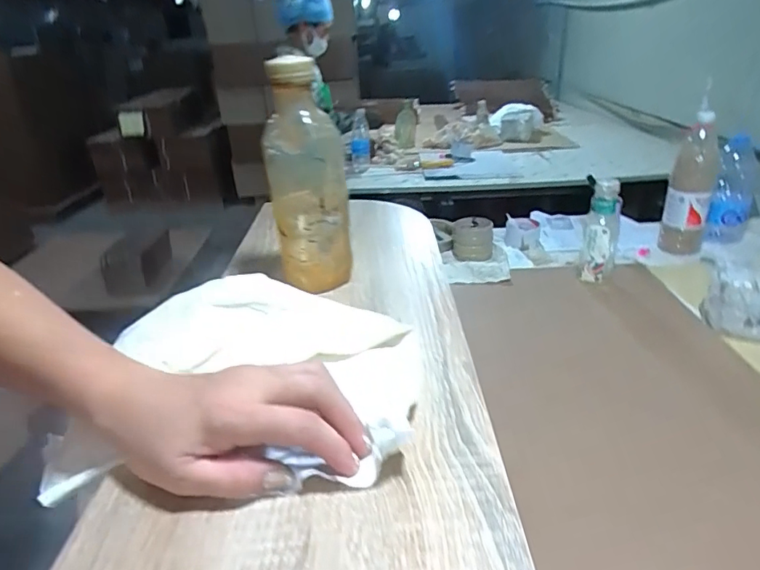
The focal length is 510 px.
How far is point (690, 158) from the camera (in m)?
1.08
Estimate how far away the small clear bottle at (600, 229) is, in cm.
101.0
